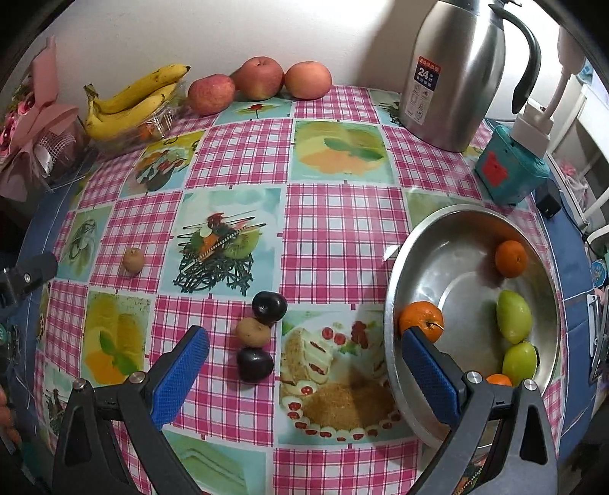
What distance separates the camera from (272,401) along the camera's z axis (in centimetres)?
16.0

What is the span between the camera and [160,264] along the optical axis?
207 millimetres

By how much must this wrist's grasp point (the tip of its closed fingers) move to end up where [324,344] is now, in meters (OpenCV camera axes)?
(0.015, 0.028, 0.047)

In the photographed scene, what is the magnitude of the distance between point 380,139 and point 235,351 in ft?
0.955

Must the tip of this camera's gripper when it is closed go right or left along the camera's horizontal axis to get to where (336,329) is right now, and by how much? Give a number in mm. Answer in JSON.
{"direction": "right", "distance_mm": 25}

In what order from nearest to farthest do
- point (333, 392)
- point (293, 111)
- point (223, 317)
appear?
point (333, 392)
point (223, 317)
point (293, 111)

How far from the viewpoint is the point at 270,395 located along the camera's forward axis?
0.531ft

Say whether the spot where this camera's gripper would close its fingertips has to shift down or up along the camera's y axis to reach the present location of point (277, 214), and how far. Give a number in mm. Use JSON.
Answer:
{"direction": "up", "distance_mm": 82}

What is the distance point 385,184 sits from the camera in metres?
0.232

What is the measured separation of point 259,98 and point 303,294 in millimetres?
318

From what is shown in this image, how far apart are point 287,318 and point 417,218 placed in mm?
160

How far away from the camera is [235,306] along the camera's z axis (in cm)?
19.0

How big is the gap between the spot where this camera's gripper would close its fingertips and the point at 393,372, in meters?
0.070

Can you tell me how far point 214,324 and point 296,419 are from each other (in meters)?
0.104

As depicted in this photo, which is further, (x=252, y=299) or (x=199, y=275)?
(x=199, y=275)

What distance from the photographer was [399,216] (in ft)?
0.713

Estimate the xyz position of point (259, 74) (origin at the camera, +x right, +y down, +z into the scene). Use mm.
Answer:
(-67, -284, 265)

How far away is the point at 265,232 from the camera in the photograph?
0.703 feet

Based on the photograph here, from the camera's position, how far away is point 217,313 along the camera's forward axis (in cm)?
18.8

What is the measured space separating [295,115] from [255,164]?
111 mm

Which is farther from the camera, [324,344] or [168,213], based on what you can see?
[168,213]

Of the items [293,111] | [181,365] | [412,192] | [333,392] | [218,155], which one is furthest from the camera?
[293,111]

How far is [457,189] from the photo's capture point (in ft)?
0.761

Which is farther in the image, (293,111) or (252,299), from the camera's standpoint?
(293,111)

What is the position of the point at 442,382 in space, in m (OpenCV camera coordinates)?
(0.051, 0.044, 0.066)

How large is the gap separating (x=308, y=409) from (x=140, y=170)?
0.362m

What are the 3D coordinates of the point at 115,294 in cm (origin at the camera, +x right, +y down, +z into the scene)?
(-20.9, 3.6, 19.5)
